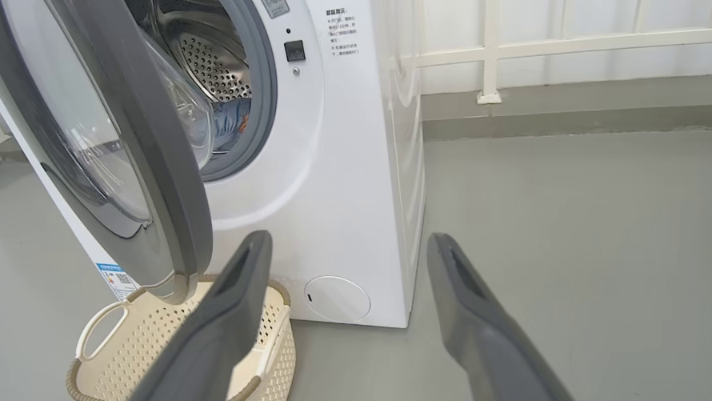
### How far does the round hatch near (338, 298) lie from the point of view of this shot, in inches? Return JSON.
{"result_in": 22.8}

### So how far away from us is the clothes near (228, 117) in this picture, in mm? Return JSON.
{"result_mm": 583}

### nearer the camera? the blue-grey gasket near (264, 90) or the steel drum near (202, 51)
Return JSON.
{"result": "blue-grey gasket"}

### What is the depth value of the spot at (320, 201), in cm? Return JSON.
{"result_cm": 48.9}

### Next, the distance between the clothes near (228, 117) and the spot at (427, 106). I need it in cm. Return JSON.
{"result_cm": 67.5}

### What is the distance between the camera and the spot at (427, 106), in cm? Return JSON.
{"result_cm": 111.2}

